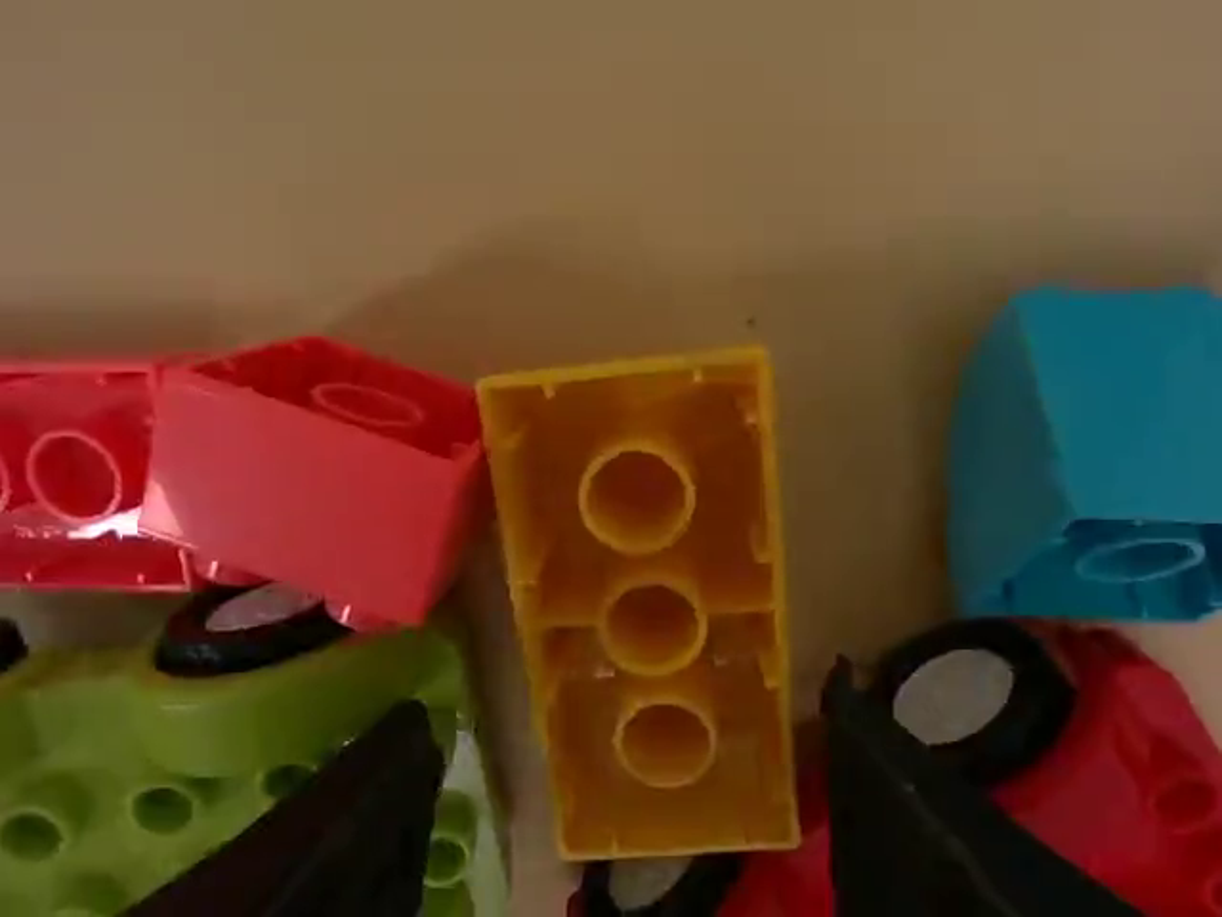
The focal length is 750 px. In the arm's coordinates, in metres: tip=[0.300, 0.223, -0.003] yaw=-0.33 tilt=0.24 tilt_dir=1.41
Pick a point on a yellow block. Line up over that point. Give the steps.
Yellow block: pixel (659, 610)
Spot straight below the gripper: (631, 736)
Offset right in the image: about 0.003 m
Offset up in the image: about 0.016 m
Image right, in the arm's axes = (cos(yaw), sin(yaw)) = (cos(-0.33), sin(-0.33)) = (0.946, -0.324)
Image up, in the arm's axes = (-sin(yaw), cos(yaw)) = (0.324, 0.946)
Move = offset right * image right + offset up * image up = 0.003 * (0.946, -0.324) + 0.016 * (0.324, 0.946) = (0.008, 0.014) m
Goal = tip + move = (0.300, 0.223) + (0.008, 0.014) = (0.308, 0.237) m
Distance to move = sqrt(0.008^2 + 0.014^2) = 0.016 m
Lined up before the move (within 0.02 m)? 0.016 < 0.02, so yes
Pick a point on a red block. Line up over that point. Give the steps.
Red block: pixel (317, 478)
Spot straight below the gripper: (631, 736)
Offset right in the image: about -0.033 m
Offset up in the image: about 0.036 m
Image right, in the arm's axes = (cos(yaw), sin(yaw)) = (cos(-0.33), sin(-0.33)) = (0.946, -0.324)
Image up, in the arm's axes = (-sin(yaw), cos(yaw)) = (0.324, 0.946)
Move = offset right * image right + offset up * image up = -0.033 * (0.946, -0.324) + 0.036 * (0.324, 0.946) = (-0.020, 0.045) m
Goal = tip + move = (0.300, 0.223) + (-0.020, 0.045) = (0.280, 0.268) m
Distance to move = sqrt((-0.020)^2 + 0.045^2) = 0.049 m
Lined up before the move (within 0.02 m)? 0.049 >= 0.02, so no
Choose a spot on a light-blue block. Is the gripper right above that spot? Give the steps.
Light-blue block: pixel (1117, 451)
Spot straight below the gripper: (631, 736)
Offset right in the image: about 0.051 m
Offset up in the image: about 0.039 m
Image right, in the arm's axes = (cos(yaw), sin(yaw)) = (cos(-0.33), sin(-0.33)) = (0.946, -0.324)
Image up, in the arm's axes = (-sin(yaw), cos(yaw)) = (0.324, 0.946)
Move = offset right * image right + offset up * image up = 0.051 * (0.946, -0.324) + 0.039 * (0.324, 0.946) = (0.061, 0.020) m
Goal = tip + move = (0.300, 0.223) + (0.061, 0.020) = (0.361, 0.243) m
Distance to move = sqrt(0.061^2 + 0.020^2) = 0.064 m
Lined up (within 0.02 m)? 0.064 >= 0.02, so no
